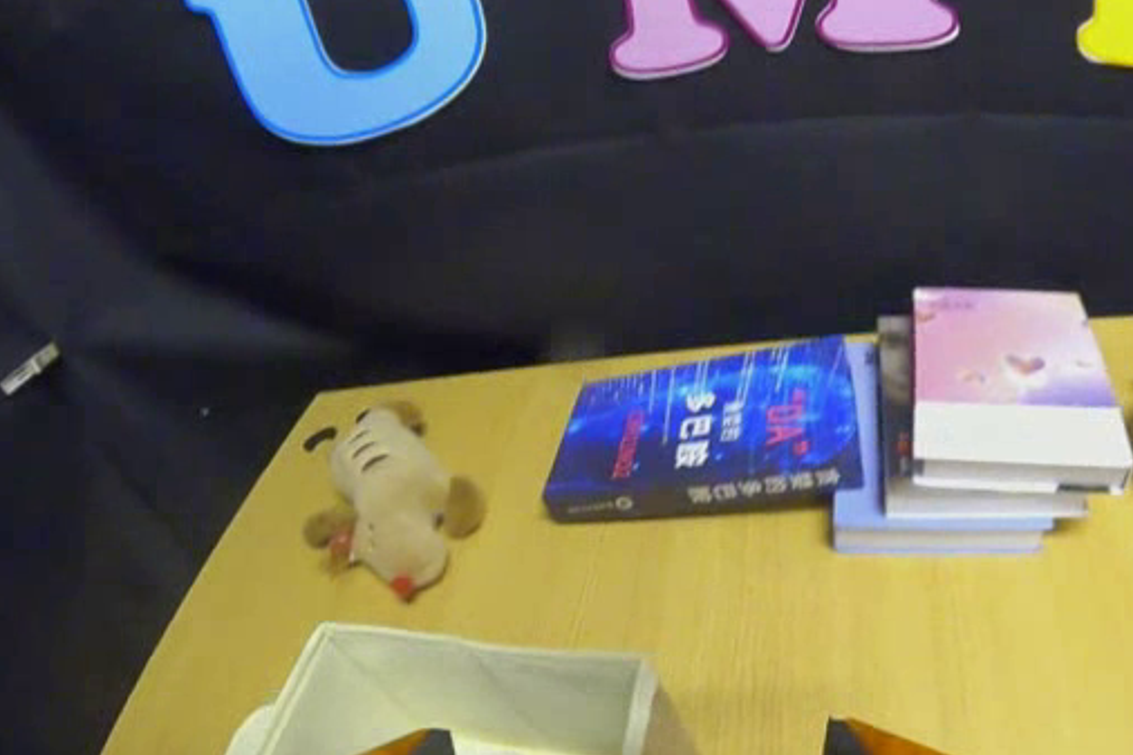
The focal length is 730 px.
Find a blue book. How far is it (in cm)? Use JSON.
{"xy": [726, 431], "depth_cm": 59.4}
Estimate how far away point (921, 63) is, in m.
0.609
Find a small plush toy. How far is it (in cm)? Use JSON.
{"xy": [408, 509], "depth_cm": 61.9}
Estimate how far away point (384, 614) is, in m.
0.589
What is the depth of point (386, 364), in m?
0.959
